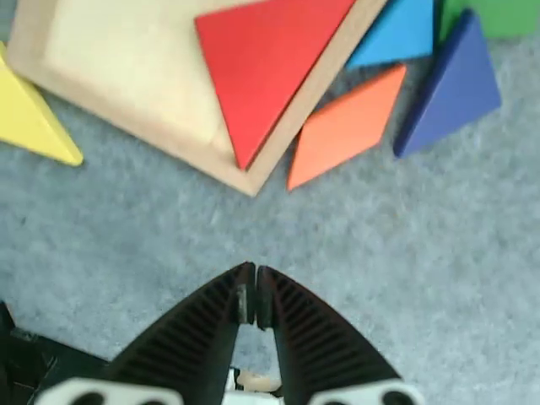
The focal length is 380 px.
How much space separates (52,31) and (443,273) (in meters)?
0.224

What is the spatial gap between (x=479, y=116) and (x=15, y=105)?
201 millimetres

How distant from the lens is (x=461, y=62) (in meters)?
0.145

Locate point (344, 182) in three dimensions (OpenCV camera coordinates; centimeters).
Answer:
(3.2, -1.0, 18.9)

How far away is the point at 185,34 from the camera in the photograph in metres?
0.156

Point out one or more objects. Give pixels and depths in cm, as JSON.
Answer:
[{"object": "red triangle", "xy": [266, 67], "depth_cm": 15.4}, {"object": "dark blue triangle", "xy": [450, 85], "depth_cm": 15.2}, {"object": "orange parallelogram", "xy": [345, 126], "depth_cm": 16.7}]

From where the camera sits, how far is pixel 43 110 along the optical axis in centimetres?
17.0

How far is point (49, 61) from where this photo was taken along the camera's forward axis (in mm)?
161

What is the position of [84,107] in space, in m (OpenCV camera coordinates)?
(-0.085, -0.042, 0.167)

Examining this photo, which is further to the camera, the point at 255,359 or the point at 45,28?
the point at 255,359

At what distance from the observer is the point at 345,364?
0.084 m

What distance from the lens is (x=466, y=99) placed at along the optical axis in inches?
6.18

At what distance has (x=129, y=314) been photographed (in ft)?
0.787

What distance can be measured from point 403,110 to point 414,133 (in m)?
0.012

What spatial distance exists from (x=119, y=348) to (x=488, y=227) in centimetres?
23.9

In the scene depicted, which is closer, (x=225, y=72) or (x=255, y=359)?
(x=225, y=72)

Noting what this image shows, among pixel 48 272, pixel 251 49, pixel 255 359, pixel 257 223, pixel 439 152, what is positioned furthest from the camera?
pixel 255 359

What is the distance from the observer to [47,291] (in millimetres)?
233
